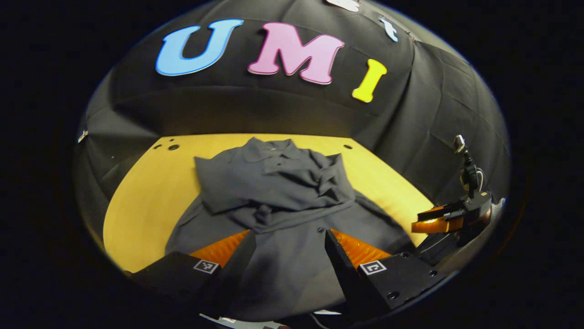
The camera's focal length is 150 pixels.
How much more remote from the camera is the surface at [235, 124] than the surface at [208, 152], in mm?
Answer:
119 mm
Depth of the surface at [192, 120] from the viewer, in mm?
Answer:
522 mm
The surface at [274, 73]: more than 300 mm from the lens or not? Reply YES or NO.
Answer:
YES
